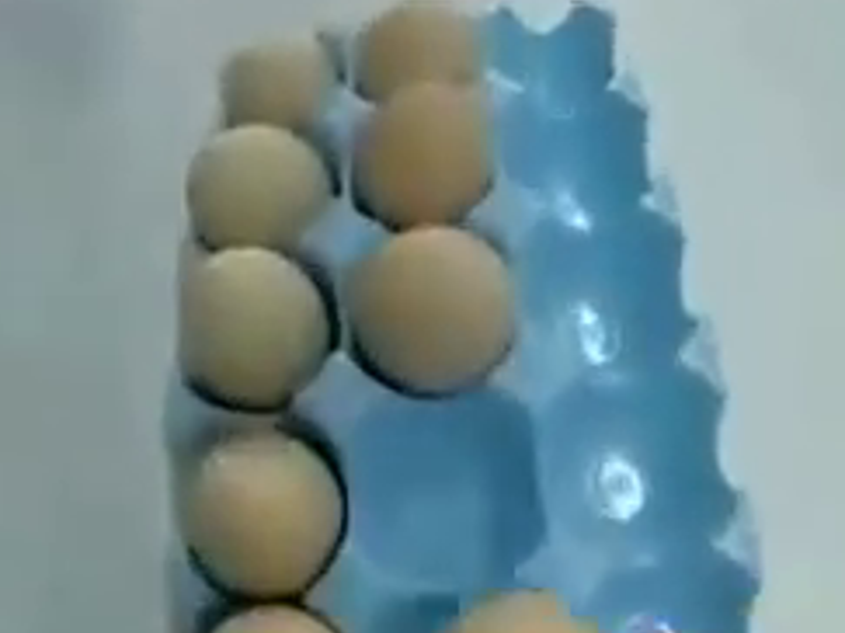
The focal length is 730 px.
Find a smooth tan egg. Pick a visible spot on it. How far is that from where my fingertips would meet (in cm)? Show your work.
Where the fingertips would meet: pixel (583, 602), depth ≈ 12.8 cm
Smooth tan egg: pixel (432, 290), depth ≈ 16.7 cm
Forward = object depth - fingertip depth = 16.7 - 12.8 = 3.9 cm
Right of the fingertips ≈ -3.2 cm
Down from the fingertips ≈ -5.9 cm
Total distance = √(forward² + right² + down²) = √(3.9² + (-3.2)² + (-5.9)²) = 7.8 cm
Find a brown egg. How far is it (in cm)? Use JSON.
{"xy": [425, 144], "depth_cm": 19.4}
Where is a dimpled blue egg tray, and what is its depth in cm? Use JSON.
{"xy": [565, 474], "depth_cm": 17.2}
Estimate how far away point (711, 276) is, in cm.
23.0
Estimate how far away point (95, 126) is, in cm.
26.5
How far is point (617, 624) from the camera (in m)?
0.16
